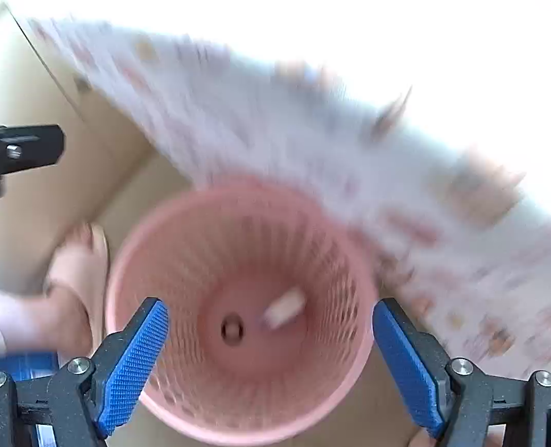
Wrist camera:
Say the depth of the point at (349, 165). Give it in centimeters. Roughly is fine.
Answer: 11 cm
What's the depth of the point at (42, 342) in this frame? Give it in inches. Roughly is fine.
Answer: 13 in
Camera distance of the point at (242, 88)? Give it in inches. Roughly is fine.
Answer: 4 in
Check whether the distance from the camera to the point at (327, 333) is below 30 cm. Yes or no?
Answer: No
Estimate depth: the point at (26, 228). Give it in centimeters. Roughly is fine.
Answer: 38 cm
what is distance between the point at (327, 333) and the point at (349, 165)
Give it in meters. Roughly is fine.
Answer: 0.29 m
